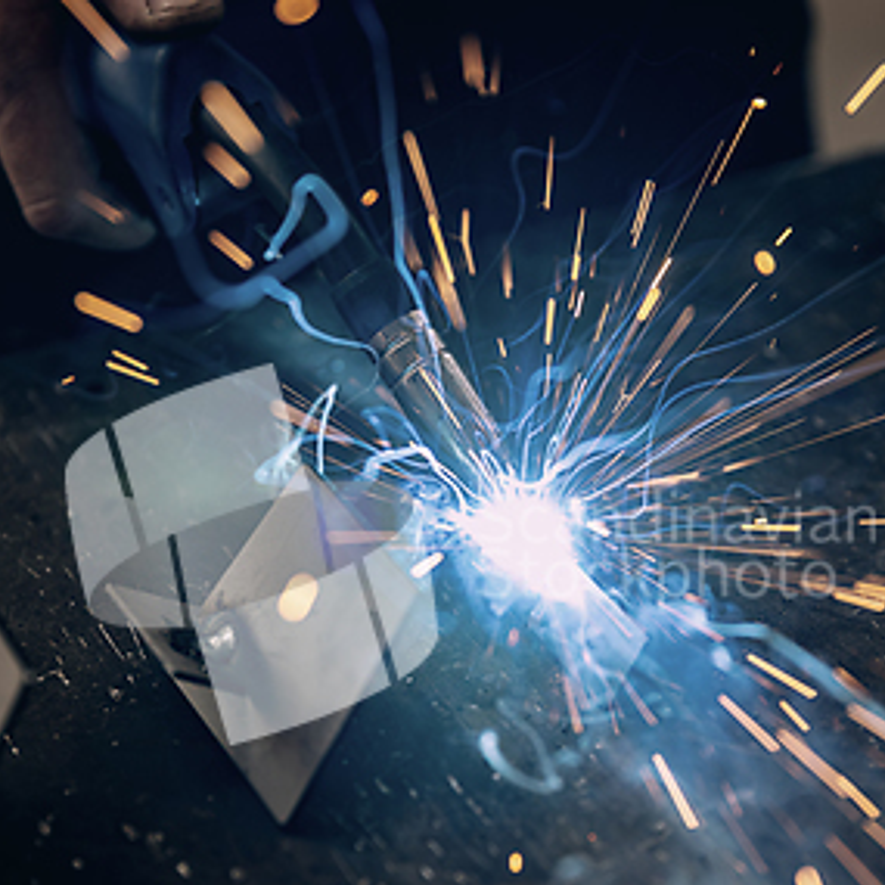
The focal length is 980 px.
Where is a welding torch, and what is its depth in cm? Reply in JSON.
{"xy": [315, 218], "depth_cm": 37.5}
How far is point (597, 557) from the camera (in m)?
0.392
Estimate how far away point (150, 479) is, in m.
0.408
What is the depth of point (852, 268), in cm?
47.6
